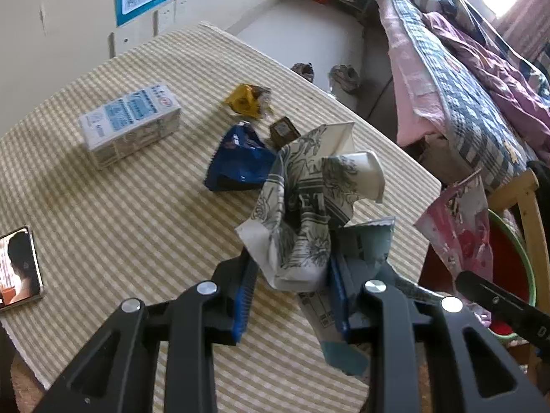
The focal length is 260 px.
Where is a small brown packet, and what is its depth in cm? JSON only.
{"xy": [284, 130], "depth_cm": 27.3}
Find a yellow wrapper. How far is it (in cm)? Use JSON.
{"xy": [246, 101], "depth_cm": 30.3}
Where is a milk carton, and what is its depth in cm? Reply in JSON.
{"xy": [131, 124], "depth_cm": 22.1}
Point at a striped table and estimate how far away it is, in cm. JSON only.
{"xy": [127, 204], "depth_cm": 21.7}
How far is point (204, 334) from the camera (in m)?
0.06
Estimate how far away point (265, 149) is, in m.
0.27
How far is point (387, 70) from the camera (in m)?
1.10
